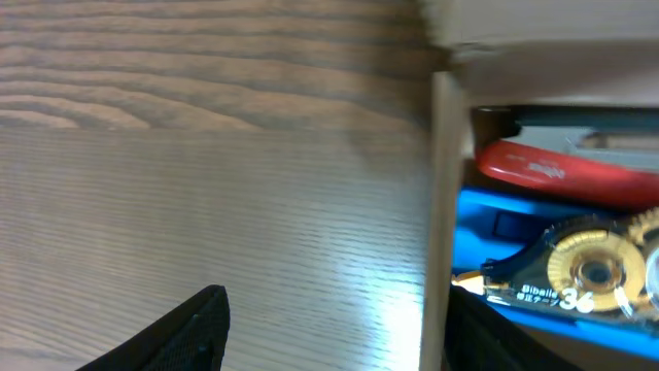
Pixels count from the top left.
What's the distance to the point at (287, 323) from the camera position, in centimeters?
20.3 cm.

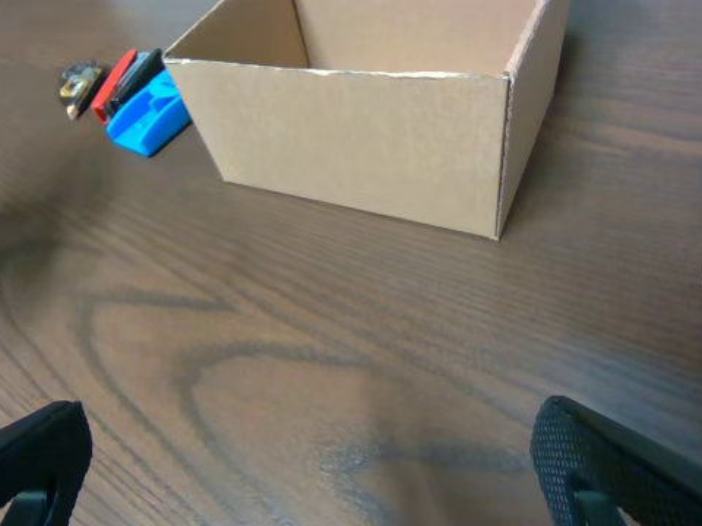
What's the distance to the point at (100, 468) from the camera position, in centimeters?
22.1 cm.

